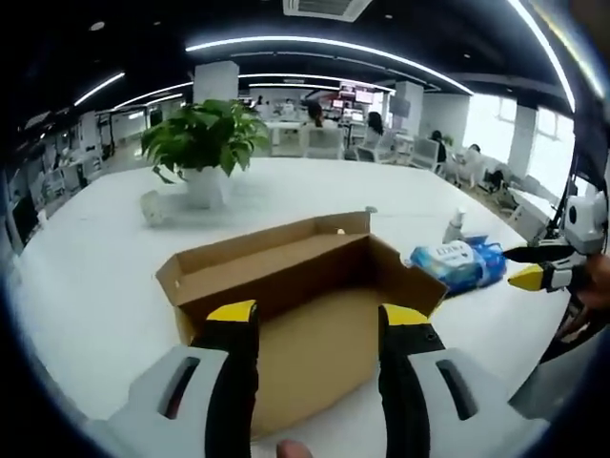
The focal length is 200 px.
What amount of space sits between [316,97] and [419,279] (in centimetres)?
659.6

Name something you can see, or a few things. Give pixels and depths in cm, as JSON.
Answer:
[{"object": "small cup", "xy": [151, 205], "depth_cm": 39.6}, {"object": "brown cardboard shoe box", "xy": [286, 277], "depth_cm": 24.1}, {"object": "potted plant", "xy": [203, 143], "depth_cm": 39.5}, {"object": "soft blue wipes pack", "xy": [457, 265], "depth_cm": 28.2}]

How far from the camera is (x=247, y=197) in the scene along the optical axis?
1.951ft

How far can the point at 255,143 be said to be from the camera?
0.524 meters

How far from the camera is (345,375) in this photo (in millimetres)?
190

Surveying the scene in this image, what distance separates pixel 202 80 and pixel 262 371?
5820 mm

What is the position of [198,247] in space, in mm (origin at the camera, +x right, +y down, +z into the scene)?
(-195, 45, 303)

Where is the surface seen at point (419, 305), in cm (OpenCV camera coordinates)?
(15.5, 12.3, 24.7)

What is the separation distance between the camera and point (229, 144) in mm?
452

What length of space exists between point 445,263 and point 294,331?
0.880ft

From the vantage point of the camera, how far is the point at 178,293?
197 mm

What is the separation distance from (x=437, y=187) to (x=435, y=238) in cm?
53.3

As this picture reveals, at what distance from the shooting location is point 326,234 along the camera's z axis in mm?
405

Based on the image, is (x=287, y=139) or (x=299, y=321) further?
(x=287, y=139)

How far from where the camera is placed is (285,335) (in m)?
0.238

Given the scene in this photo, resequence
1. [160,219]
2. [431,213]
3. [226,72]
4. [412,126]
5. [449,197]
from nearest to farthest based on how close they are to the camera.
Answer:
[160,219] < [431,213] < [449,197] < [226,72] < [412,126]

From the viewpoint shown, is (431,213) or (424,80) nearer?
(431,213)

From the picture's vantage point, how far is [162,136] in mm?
331
